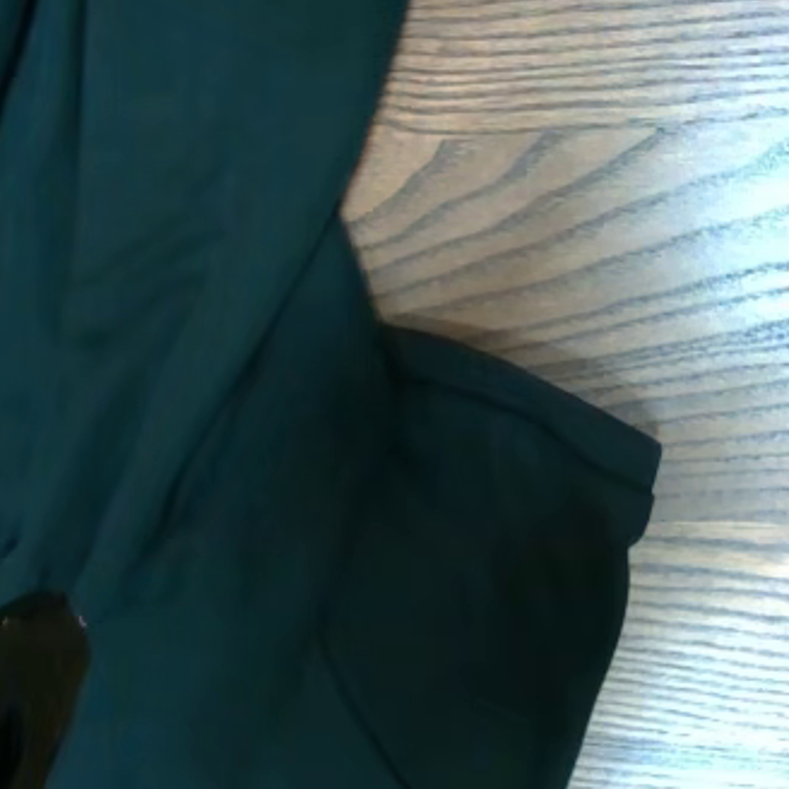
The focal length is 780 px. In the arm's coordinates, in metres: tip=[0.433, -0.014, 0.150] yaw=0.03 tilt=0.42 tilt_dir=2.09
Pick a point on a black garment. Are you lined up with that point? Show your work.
Black garment: pixel (95, 402)
Spot straight below the gripper: (546, 430)
Gap right in the picture ≈ -0.143 m
Gap up in the picture ≈ 0.004 m
Picture right, in the arm's axes = (cos(yaw), sin(yaw)) = (cos(0.03), sin(0.03)) = (1.000, 0.030)
Picture up, in the arm's axes = (-sin(yaw), cos(yaw)) = (-0.030, 1.000)
Move = gap right × picture right + gap up × picture up = -0.143 × (1.000, 0.030) + 0.004 × (-0.030, 1.000) = (-0.143, 0.000) m
Goal = tip + move = (0.433, -0.014) + (-0.143, 0.000) = (0.290, -0.014) m
Distance to move = √((-0.143)² + 0.000²) = 0.143 m
Lined up (within 0.02 m)? 0.143 ≥ 0.02, so no
